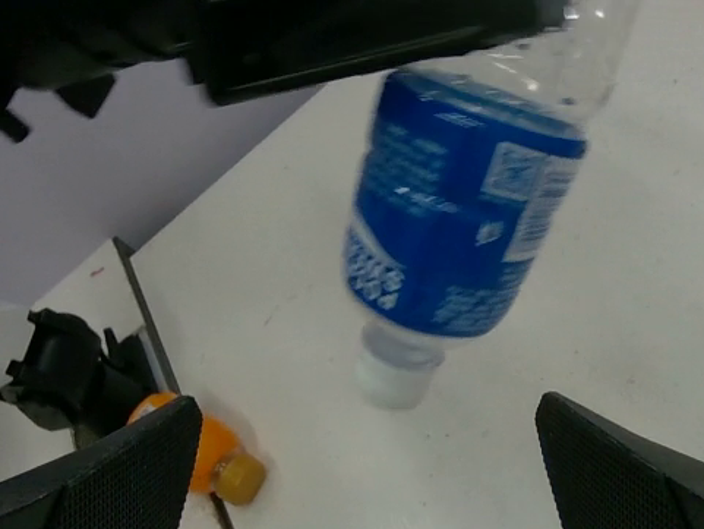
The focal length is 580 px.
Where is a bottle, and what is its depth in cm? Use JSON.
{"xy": [477, 144], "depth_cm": 15.4}
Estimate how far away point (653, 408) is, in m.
0.37
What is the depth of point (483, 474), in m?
0.40
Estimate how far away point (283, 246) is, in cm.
61.4
